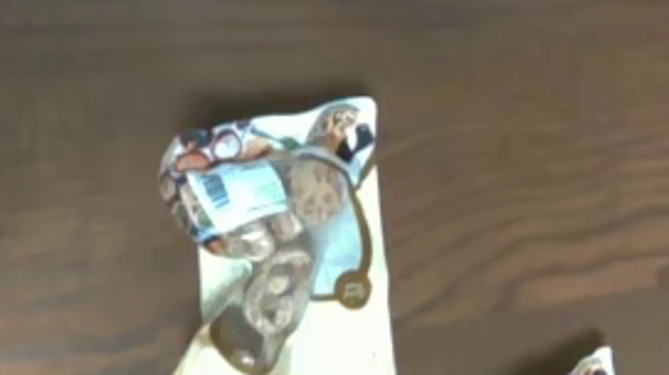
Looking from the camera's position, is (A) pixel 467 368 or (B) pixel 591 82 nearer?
(A) pixel 467 368

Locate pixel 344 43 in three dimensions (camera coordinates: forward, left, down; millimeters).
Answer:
(537, -5, -95)

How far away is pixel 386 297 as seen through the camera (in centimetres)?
49.7

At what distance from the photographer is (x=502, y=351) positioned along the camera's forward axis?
50.7cm

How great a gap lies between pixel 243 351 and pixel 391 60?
220 mm

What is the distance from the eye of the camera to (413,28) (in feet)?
1.803

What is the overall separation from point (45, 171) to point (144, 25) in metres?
0.114

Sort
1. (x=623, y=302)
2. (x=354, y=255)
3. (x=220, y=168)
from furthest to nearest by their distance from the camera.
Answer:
1. (x=623, y=302)
2. (x=354, y=255)
3. (x=220, y=168)

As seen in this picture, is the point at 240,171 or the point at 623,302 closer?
the point at 240,171

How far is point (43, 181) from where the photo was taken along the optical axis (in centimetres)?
47.6

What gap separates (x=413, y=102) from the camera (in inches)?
21.12

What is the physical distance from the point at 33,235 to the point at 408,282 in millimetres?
232

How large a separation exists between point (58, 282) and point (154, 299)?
5.9 centimetres

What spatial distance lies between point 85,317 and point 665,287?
1.209 ft

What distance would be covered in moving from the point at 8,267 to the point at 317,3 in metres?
0.261

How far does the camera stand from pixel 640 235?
54.5 cm

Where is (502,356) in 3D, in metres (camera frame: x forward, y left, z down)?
(0.507, -0.103, 0.105)

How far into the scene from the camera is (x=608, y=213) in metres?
0.544

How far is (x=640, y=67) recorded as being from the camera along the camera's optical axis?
575mm

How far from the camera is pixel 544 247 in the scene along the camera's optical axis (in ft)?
1.737

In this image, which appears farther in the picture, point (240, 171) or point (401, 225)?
point (401, 225)

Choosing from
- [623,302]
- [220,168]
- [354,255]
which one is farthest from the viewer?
[623,302]

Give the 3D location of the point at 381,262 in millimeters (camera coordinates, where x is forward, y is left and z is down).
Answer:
(500, -28, 47)
